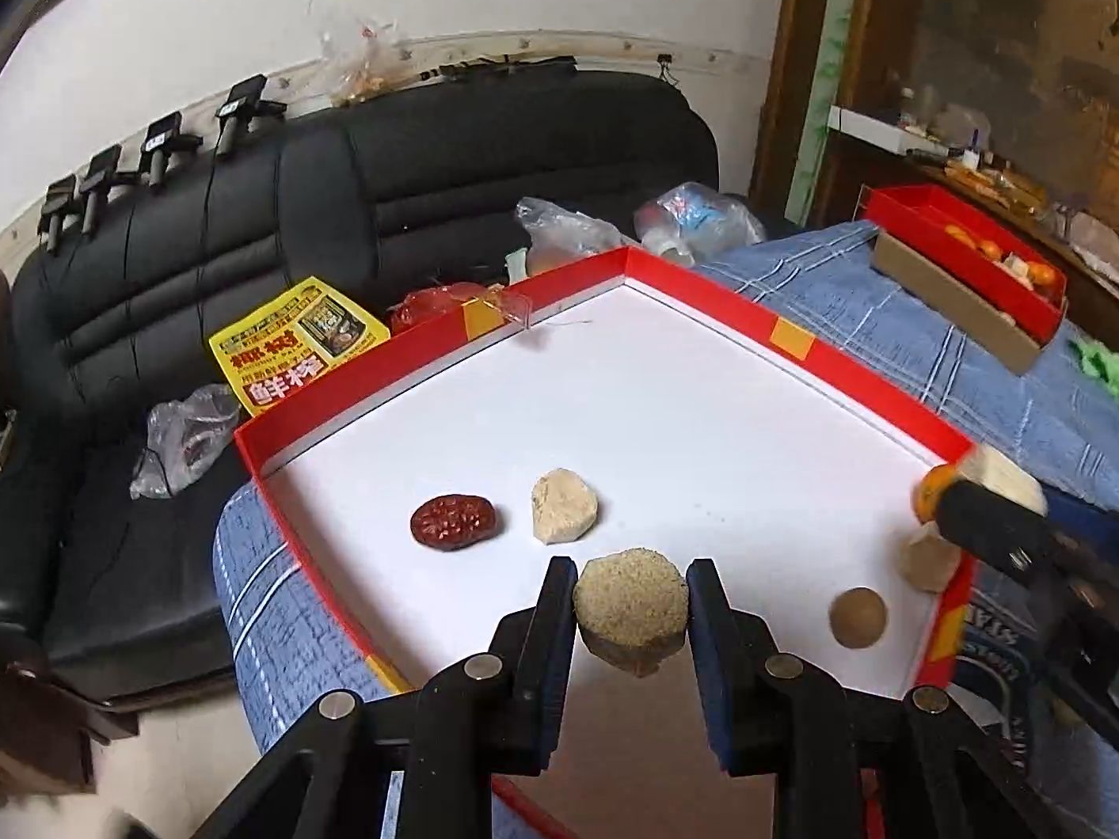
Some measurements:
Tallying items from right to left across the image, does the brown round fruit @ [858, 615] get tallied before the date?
Yes

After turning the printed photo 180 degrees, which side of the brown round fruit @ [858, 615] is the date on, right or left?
Right

